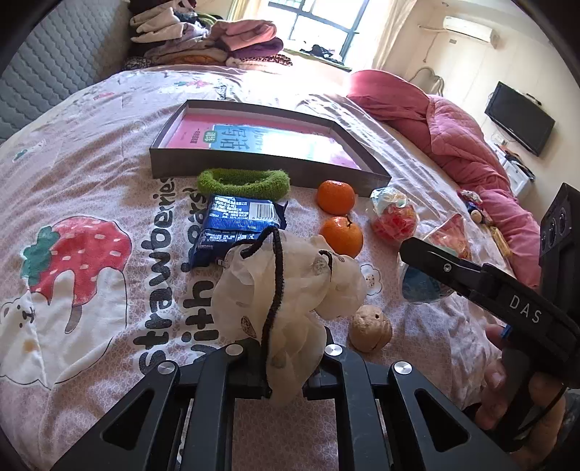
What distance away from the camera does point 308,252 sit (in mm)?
88

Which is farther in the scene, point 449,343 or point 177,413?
point 449,343

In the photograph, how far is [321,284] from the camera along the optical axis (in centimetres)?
8.4

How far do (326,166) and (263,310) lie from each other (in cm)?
20.4

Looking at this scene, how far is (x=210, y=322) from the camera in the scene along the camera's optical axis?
0.128 meters

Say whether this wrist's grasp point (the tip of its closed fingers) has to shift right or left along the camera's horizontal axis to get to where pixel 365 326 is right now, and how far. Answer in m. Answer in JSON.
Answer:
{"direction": "right", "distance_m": 0.051}

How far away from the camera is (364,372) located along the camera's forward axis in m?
0.066

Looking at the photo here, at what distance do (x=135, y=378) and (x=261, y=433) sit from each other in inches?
3.00

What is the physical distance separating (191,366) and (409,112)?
102.4 centimetres

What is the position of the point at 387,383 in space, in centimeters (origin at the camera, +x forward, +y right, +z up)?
(6.3, 3.6, -4.8)

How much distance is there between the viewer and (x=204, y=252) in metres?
0.136

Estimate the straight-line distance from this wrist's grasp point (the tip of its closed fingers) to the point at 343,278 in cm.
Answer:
4.9

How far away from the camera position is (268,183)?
177mm

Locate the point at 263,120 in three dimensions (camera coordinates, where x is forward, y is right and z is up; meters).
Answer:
(0.374, -0.044, 0.243)

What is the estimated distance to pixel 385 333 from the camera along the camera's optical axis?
0.428ft

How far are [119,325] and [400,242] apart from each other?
0.243 m

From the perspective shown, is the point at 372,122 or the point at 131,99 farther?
the point at 372,122

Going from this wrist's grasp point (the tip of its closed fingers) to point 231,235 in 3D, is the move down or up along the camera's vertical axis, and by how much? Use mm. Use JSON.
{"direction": "up", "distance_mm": 43}

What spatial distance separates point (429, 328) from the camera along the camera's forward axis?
0.165 m

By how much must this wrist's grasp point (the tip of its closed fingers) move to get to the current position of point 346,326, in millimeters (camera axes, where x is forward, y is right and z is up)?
(20, 43, -21)

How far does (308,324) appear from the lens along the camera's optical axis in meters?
0.079

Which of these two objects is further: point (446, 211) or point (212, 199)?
point (446, 211)

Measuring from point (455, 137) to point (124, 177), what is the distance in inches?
35.50

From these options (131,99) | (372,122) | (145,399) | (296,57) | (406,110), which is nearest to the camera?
(145,399)

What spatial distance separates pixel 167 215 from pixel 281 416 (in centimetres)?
16.6

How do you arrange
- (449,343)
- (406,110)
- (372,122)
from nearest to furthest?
1. (449,343)
2. (372,122)
3. (406,110)

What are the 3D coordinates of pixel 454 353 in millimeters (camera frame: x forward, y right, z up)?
(152, 161, -101)
